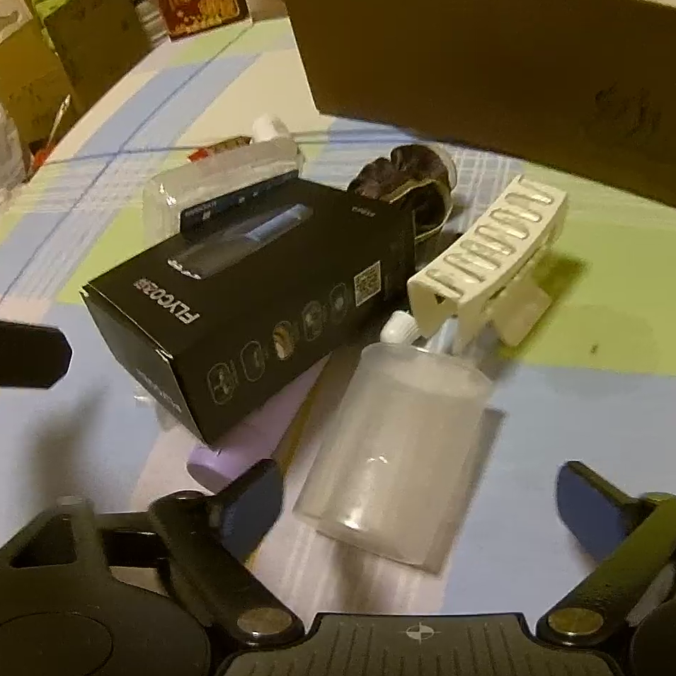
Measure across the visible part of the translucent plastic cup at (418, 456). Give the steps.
Real span ≈ 6.2 cm
Edges: (331, 421), (472, 478)
Apparent span = √((472 − 331)² + (478 − 421)²) = 152 px
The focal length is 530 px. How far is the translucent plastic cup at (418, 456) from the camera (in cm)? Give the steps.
Depth = focal length × real span / apparent span = 530 × 6.2 / 152 = 21.6 cm
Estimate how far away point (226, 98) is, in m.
0.43
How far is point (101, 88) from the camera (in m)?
1.02
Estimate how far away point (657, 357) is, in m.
0.22
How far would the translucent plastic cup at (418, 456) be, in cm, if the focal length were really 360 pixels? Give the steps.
Depth = focal length × real span / apparent span = 360 × 6.2 / 152 = 14.7 cm
